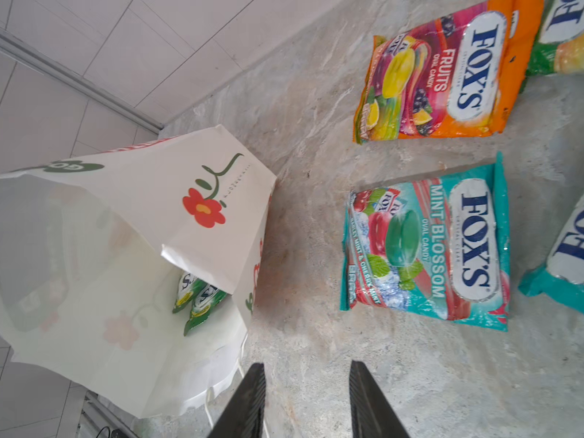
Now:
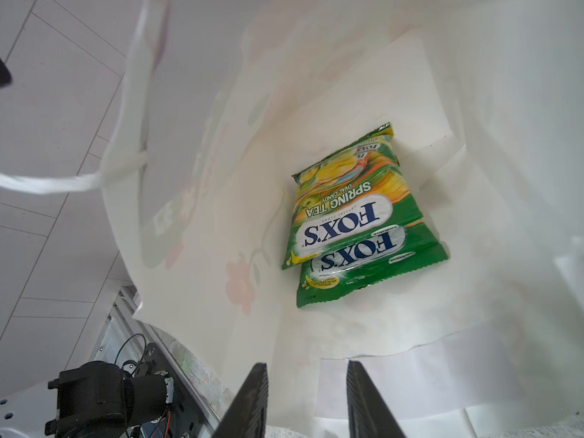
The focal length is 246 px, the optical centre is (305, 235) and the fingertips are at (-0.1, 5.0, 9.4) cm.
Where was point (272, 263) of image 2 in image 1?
[163, 310]
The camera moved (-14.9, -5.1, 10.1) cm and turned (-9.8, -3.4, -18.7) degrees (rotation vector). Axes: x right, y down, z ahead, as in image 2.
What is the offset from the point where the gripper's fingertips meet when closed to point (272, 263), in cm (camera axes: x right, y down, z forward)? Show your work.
Same point in image 1: (163, 310)
Lens distortion: small
Without the rotation = (163, 310) rotated by (9.8, 3.4, 18.7) degrees = (175, 221)
Shift in x = 175 - 272 = -97 px
Pixels from centre = 175 - 305 = -130 px
Depth = (focal length × move right - pixels from centre × move ahead) / shift = (246 × (-14.9) - (-130) × 10.1) / (-97) = (-3665.4 - (-1313)) / (-97) = -2352.4 / (-97) = 24.3 cm
Right of the camera ≈ -3.3 cm
Down from the camera ≈ 2.5 cm
From the fingertips = (right, down, depth) - fingertips = (-3.3, 2.5, 24.3) - (-0.1, 5.0, 9.4) = (-3.2, -2.5, 14.9) cm
Between the fingers? no
